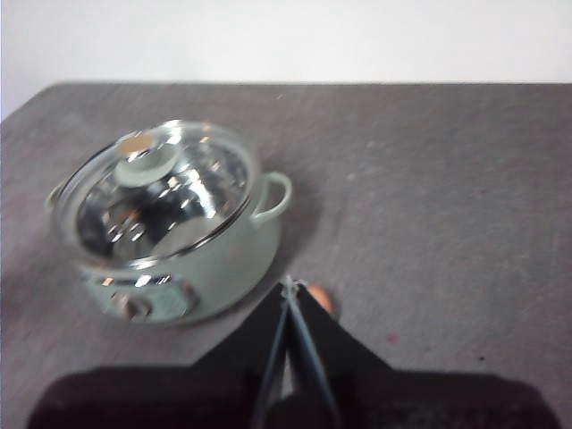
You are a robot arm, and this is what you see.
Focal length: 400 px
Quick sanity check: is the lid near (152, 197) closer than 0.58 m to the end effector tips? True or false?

True

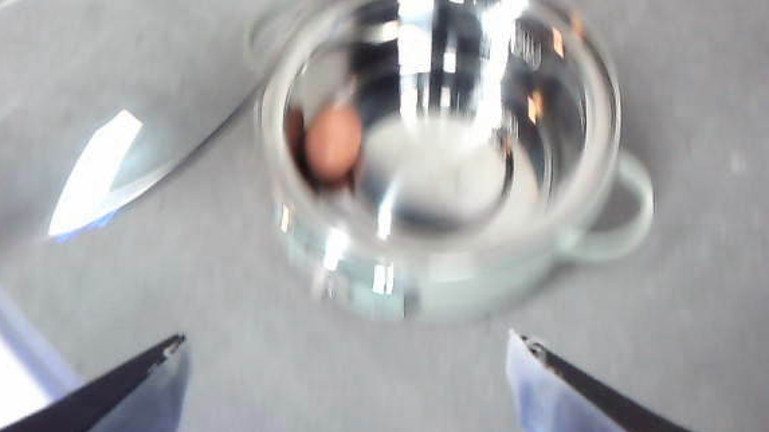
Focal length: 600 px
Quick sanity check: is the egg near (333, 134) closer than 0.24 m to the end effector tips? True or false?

False

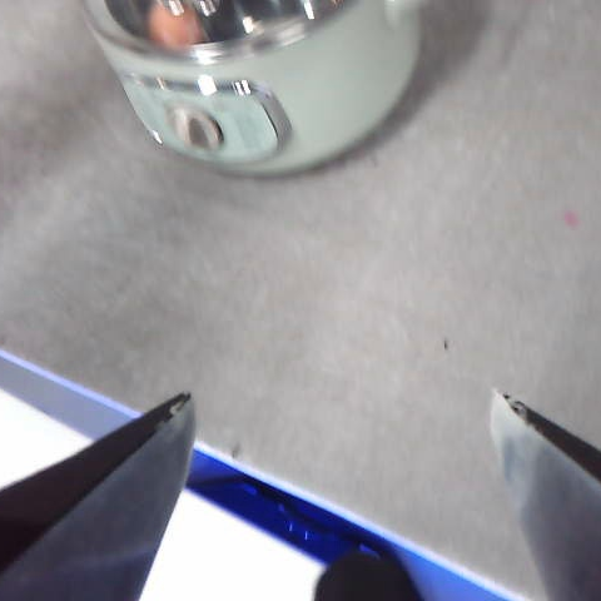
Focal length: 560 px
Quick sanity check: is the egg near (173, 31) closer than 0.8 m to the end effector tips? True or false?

True

